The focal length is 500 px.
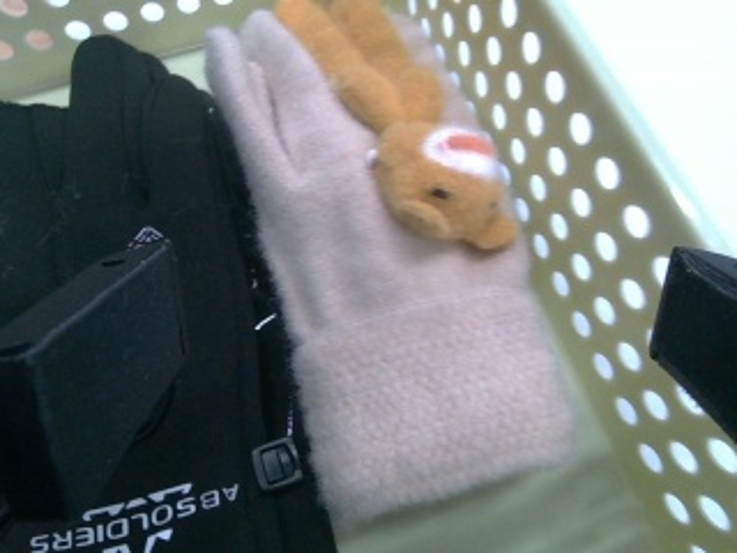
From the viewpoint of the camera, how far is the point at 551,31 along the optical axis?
0.134 meters

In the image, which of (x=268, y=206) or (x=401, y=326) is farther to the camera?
(x=268, y=206)

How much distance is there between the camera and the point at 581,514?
15.9 centimetres

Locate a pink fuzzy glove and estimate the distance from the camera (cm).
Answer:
[383,335], 13.9 cm

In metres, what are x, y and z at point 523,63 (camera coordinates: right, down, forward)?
(0.047, -0.064, 0.149)

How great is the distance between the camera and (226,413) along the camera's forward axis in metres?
0.147

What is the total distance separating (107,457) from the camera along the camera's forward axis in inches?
2.85

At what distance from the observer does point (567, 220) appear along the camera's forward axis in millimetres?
151

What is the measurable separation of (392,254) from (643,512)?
0.118 m

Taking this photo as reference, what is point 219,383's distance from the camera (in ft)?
0.489

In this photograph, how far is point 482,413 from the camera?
131mm

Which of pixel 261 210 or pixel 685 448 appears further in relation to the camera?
pixel 261 210

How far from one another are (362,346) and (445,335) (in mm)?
23

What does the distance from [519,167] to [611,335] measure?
0.062m

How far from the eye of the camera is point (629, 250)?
130mm

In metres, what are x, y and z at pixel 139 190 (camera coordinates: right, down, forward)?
(-0.074, -0.028, 0.163)

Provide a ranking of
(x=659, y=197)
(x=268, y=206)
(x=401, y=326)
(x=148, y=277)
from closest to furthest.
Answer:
(x=148, y=277)
(x=659, y=197)
(x=401, y=326)
(x=268, y=206)

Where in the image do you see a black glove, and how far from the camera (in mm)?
(72, 217), 155 mm

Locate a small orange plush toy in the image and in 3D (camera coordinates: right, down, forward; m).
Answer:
[406,139], at (0.011, -0.040, 0.144)

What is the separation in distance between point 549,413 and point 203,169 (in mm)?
133
